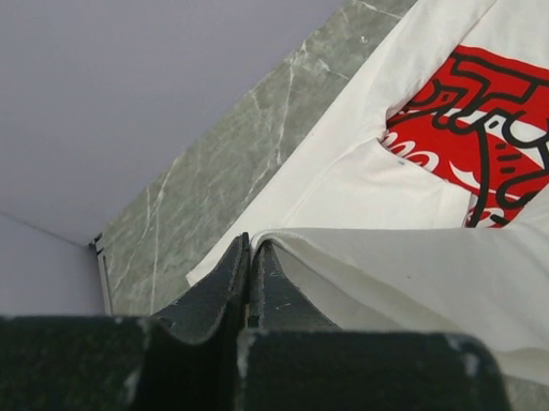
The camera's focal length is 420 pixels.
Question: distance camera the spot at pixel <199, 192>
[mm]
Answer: 598 mm, roughly.

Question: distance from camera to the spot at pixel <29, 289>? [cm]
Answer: 58.0 cm from the camera.

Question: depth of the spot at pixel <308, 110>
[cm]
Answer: It's roughly 54.2 cm from the lens.

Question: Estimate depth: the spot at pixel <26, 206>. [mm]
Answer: Around 638 mm.

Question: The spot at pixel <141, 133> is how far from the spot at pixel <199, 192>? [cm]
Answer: 13.1 cm or so.

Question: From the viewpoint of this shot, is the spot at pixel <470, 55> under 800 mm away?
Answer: yes

